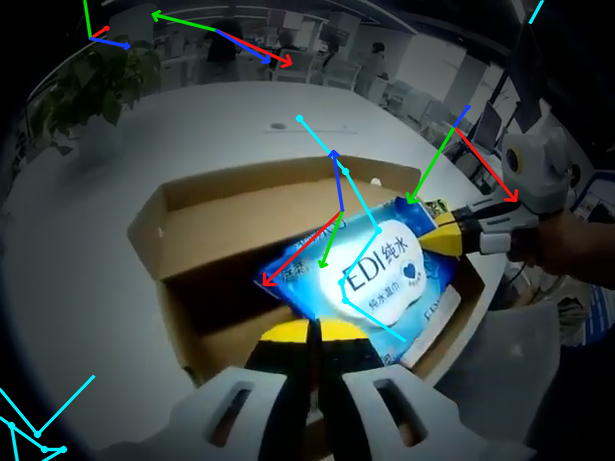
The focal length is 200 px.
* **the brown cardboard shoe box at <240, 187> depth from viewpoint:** 10.5 in
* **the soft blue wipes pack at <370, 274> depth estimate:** 5.5 in
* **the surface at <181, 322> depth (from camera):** 4.4 in
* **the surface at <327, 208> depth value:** 8.4 in
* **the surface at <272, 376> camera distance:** 2.3 in
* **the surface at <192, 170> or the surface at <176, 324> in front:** the surface at <176, 324>
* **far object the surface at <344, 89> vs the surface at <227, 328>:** the surface at <344, 89>
